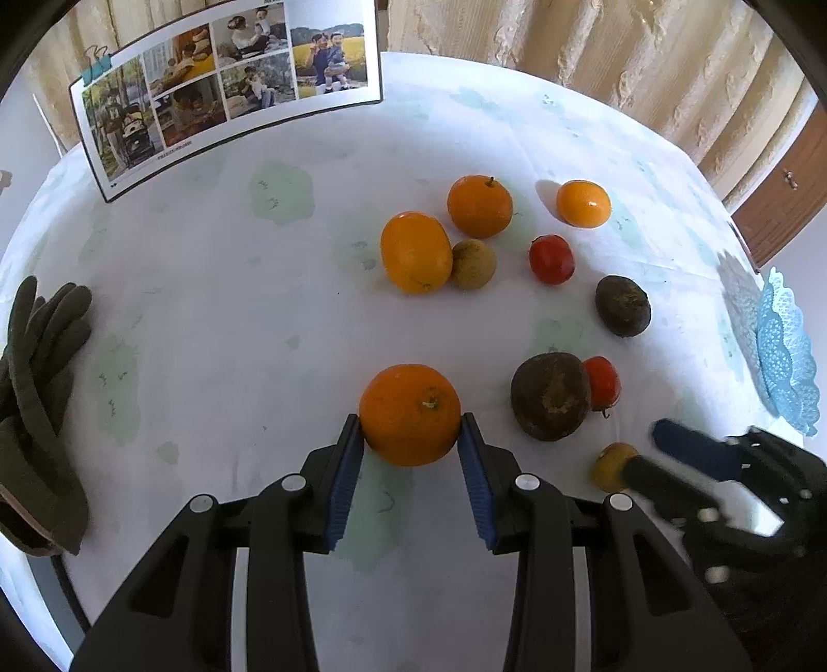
1. Stitching this image onto the right end of a panorama, would the red fruit located at <549, 255> sit nearer the stitch line than the far edge?
no
2. Someone told to hand over the left one of the red fruit located at <549, 255> and the orange located at <409, 407>, as seen in this photo, gives the red fruit located at <549, 255>. Was that wrong?
yes
3. Scrolling through this picture from its upper end, which of the orange located at <409, 407> or the yellow-green fruit located at <475, 260> do you come across first?
the yellow-green fruit
